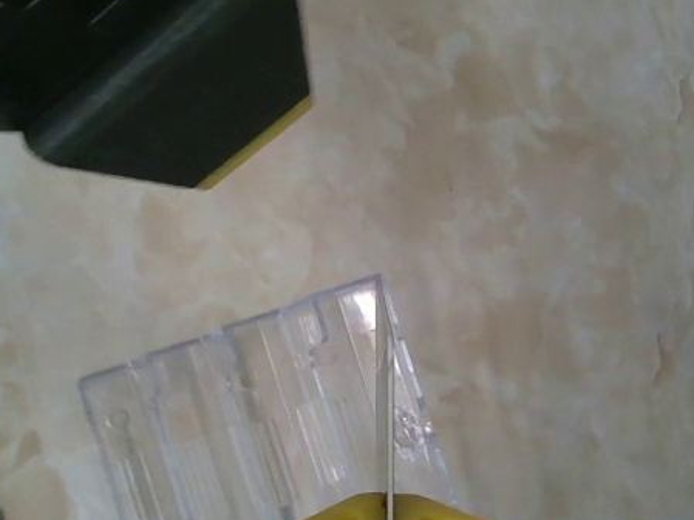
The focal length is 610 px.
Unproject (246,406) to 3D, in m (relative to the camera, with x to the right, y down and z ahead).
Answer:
(-0.043, 0.063, 0.259)

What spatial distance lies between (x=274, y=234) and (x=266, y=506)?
0.118 m

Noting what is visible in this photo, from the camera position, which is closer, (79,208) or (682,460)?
(79,208)

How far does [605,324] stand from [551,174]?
0.085 meters

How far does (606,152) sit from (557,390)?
137 millimetres

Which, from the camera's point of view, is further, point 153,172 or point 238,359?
point 238,359

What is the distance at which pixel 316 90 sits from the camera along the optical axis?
29.5 centimetres

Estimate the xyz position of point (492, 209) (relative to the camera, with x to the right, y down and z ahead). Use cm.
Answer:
(7.4, -2.5, 30.9)

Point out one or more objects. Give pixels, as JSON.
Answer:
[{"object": "upright see-through card", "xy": [387, 387]}]

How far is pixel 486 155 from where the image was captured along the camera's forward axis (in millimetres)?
314

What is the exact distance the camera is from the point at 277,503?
0.836 ft

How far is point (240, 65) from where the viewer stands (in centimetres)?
12.2

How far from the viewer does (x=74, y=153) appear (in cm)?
11.7

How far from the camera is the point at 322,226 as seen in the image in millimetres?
283

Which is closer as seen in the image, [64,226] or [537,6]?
[64,226]

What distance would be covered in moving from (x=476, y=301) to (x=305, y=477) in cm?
11.7

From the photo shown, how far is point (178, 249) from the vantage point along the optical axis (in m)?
0.264

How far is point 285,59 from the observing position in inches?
5.02
